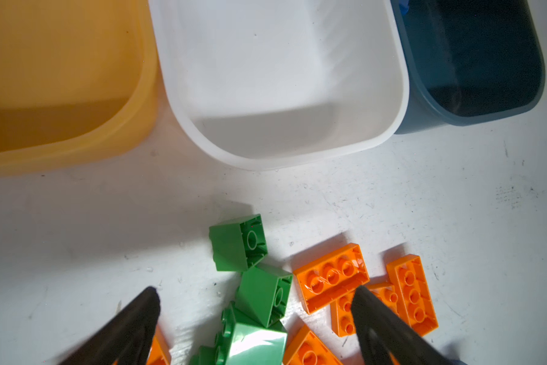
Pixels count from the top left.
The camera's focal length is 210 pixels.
If you're looking at the orange lego at (333, 275) in the image and want to look at the green brick at (238, 237) next, which way do you shift your gaze, right or left?
left
If you swept your eyes down from the top edge of the picture, which of the orange brick at (307, 351) or the green brick at (238, 237) would you come to first?
the green brick
With x increasing rightward, is the step dx from the yellow tub at (63, 80) to the image centre positive?
yes
Filling the blank in 'the orange lego at (333, 275) is to the ___ of the green brick at (238, 237)', which word makes it false, left or right?
left
In standard image coordinates, is the x value of the yellow tub at (63, 80) greater than half the image width?
no
